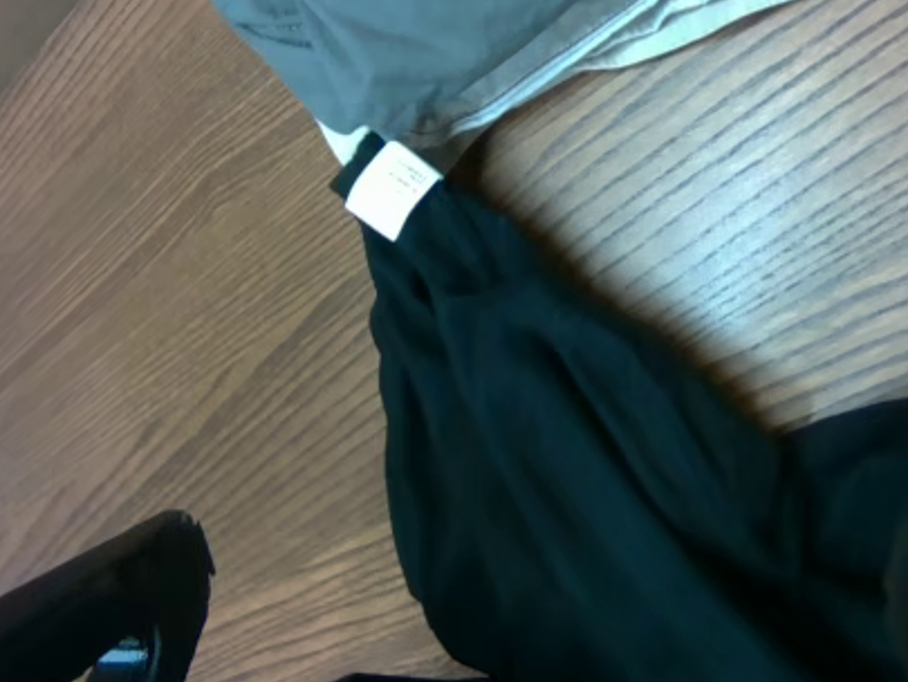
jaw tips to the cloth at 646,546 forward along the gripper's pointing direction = 15.8 centimeters.
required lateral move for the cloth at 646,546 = Right.
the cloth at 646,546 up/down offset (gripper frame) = Down 15.3 centimeters.
